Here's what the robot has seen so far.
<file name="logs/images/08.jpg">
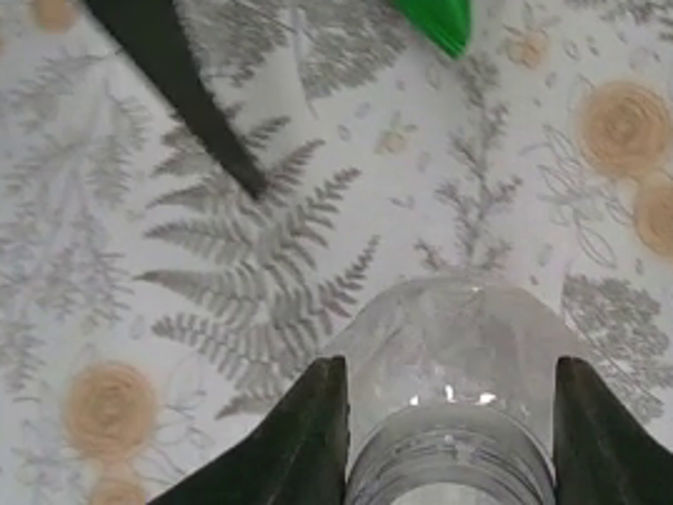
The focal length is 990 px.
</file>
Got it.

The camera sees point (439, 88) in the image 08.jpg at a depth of 15.9 in.
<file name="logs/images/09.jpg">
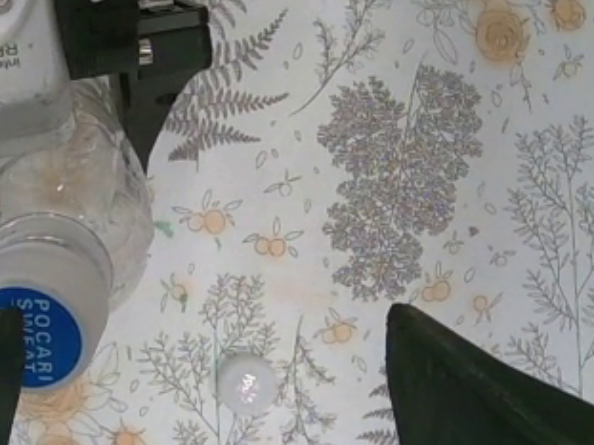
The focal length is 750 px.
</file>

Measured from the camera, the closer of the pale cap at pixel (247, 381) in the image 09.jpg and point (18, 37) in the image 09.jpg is point (18, 37) in the image 09.jpg.
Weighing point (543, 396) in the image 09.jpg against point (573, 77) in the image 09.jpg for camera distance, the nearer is point (543, 396) in the image 09.jpg.
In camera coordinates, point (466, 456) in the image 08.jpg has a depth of 5.1 in.
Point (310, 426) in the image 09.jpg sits 16.7 in from the camera.
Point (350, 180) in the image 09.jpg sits 16.2 in from the camera.
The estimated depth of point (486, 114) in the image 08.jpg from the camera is 15.7 in.
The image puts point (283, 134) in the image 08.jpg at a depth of 16.3 in.
